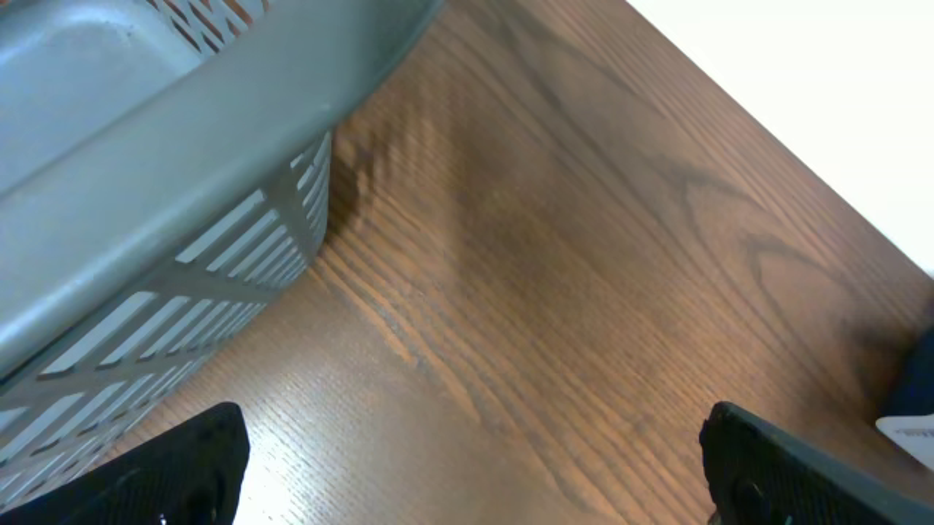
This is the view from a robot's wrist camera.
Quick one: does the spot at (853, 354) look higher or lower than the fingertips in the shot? Higher
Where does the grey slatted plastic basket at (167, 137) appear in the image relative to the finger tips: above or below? Above
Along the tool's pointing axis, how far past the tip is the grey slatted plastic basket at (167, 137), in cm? 1.1 cm
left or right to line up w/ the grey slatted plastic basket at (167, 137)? Left
